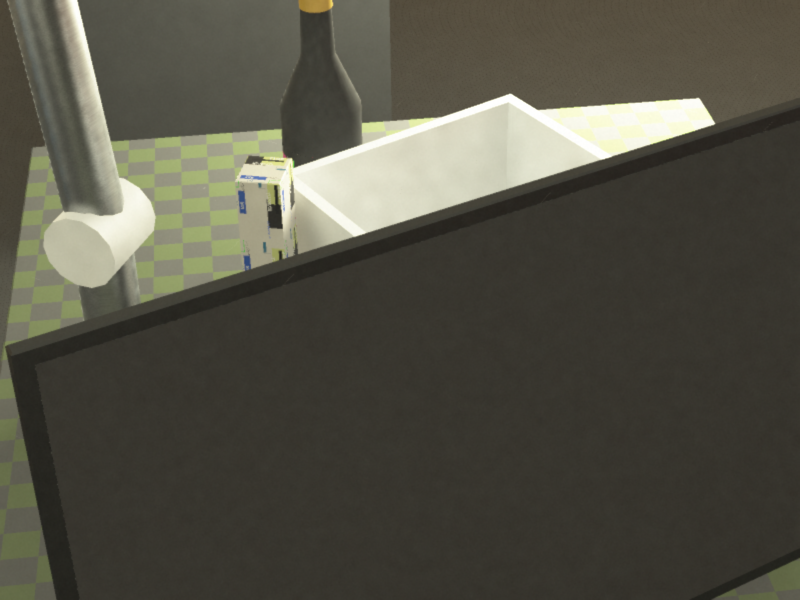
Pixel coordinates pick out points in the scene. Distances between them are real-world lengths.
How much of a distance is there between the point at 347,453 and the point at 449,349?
73 millimetres

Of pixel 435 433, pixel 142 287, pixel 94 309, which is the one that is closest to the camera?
pixel 435 433

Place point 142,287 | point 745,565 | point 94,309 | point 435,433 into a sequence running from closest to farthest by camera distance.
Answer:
point 435,433, point 745,565, point 94,309, point 142,287

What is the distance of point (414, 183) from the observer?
4.686 ft

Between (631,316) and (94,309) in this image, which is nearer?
(631,316)

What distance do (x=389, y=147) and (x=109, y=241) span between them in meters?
0.289

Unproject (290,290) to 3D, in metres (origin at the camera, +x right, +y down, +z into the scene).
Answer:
(-0.049, -0.004, 0.685)

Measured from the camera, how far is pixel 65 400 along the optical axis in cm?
65.3

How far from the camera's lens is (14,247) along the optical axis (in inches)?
105.51

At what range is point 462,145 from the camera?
4.727 ft

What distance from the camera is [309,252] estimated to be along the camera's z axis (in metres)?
0.687

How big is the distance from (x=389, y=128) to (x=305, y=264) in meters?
1.095

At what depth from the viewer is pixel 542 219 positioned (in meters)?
0.743

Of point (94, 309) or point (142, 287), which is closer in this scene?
point (94, 309)

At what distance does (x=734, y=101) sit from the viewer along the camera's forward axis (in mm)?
3092

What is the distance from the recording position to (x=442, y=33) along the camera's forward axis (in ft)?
11.072

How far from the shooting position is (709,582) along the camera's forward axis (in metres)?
0.986

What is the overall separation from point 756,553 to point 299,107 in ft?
2.008

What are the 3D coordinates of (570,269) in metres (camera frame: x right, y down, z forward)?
(0.086, -0.015, 0.771)

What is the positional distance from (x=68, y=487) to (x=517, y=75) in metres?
2.614

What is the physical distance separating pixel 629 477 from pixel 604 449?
0.119 feet

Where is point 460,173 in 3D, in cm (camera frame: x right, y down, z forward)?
(5.8, -12.1, 145.7)
